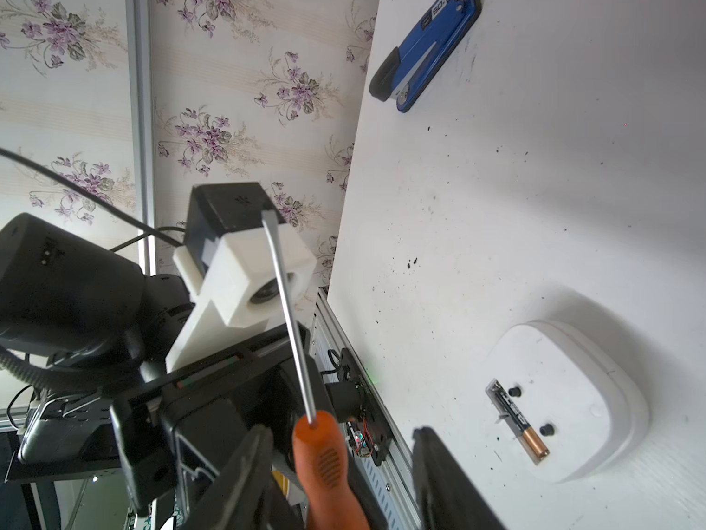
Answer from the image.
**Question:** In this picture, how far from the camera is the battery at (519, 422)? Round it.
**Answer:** The z-distance from the camera to the battery at (519, 422) is 24 centimetres.

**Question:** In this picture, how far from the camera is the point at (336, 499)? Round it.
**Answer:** The z-distance from the camera to the point at (336, 499) is 10 centimetres.

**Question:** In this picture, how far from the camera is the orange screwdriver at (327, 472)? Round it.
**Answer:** The z-distance from the camera to the orange screwdriver at (327, 472) is 11 centimetres.

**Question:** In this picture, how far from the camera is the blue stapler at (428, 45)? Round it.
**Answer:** The z-distance from the camera to the blue stapler at (428, 45) is 37 centimetres.

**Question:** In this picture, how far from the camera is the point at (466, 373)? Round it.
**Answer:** The z-distance from the camera to the point at (466, 373) is 34 centimetres.

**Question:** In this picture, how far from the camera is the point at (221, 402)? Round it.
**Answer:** The z-distance from the camera to the point at (221, 402) is 13 centimetres.

